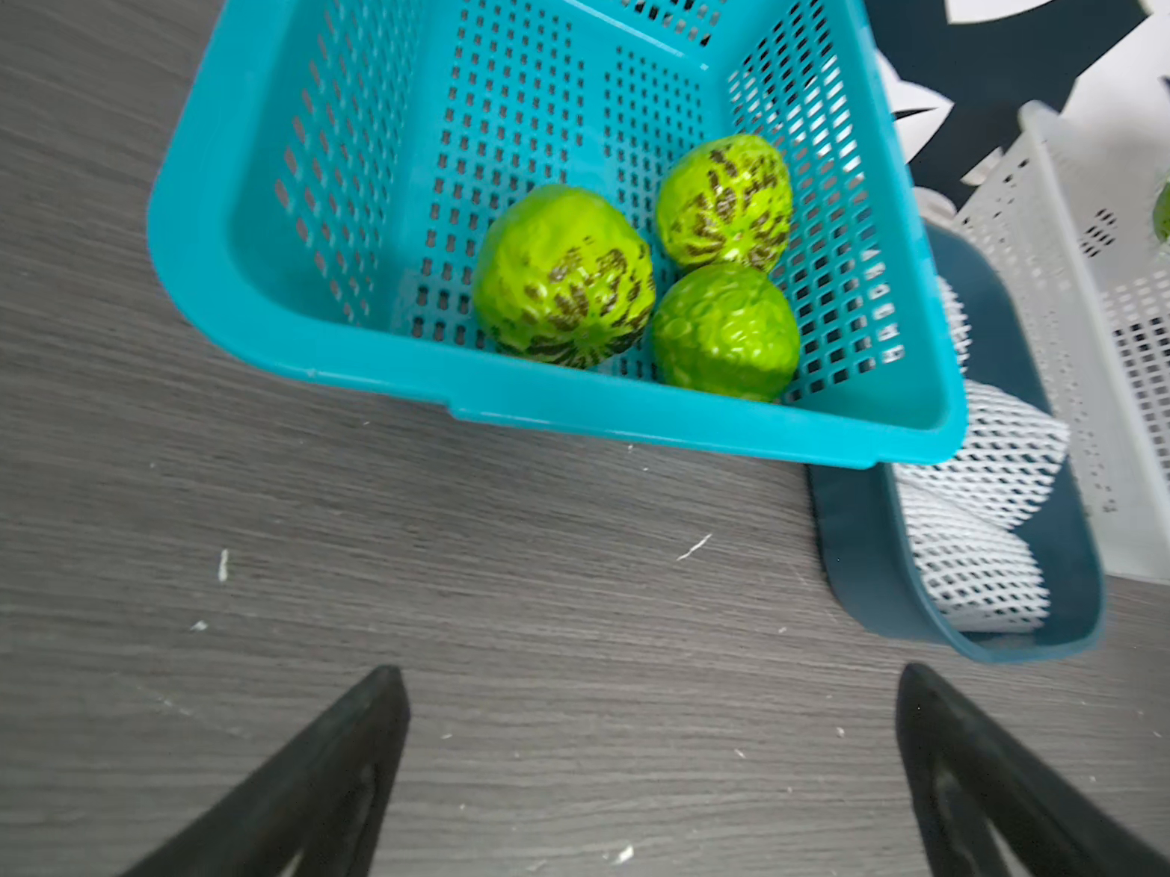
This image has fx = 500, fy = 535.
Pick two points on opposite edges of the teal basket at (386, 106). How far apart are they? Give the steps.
True span ~ 27.1 cm
Edge pixels: (149, 224), (920, 224)
Apparent span = 920 - 149 = 771 px
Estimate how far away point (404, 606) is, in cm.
18.7
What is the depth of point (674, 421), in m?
0.141
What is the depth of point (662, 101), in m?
0.347
